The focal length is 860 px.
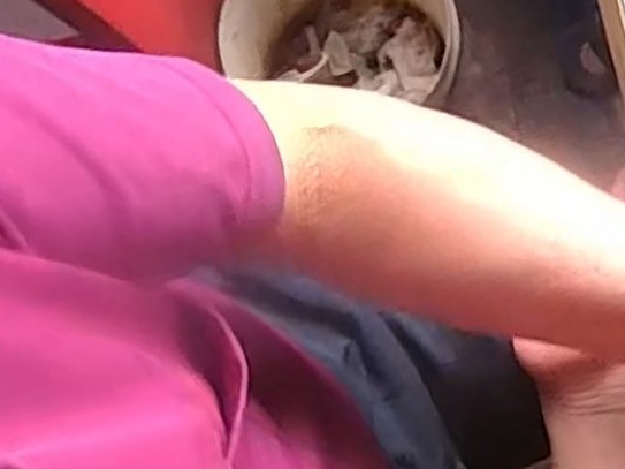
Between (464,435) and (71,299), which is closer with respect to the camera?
(71,299)

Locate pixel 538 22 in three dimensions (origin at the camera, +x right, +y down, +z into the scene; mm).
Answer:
(313, -296, 1156)

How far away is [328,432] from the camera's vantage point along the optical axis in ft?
1.358

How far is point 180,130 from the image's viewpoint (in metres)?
0.313

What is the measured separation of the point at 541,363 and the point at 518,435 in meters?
0.068

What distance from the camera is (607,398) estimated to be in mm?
529

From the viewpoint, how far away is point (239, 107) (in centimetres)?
34.1

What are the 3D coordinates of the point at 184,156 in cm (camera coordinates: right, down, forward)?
(-4.3, -2.8, 30.9)

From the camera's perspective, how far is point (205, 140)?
318mm

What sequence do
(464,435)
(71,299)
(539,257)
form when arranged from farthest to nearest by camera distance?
(464,435), (539,257), (71,299)

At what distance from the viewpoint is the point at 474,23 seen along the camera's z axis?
1.187m

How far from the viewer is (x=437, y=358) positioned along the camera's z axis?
0.544 meters

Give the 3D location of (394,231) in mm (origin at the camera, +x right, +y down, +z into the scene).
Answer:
(33, -1, 344)

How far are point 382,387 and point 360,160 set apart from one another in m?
0.198

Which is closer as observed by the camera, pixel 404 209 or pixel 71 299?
pixel 71 299

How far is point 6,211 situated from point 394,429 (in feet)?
0.967

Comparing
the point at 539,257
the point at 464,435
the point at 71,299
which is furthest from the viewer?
the point at 464,435

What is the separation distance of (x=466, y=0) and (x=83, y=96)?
98.3 centimetres

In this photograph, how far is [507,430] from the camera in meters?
0.564

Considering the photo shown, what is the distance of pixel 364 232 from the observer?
348 mm

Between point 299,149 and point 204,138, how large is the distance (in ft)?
0.159

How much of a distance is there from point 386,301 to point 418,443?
6.30 inches

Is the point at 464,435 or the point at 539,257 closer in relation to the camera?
the point at 539,257
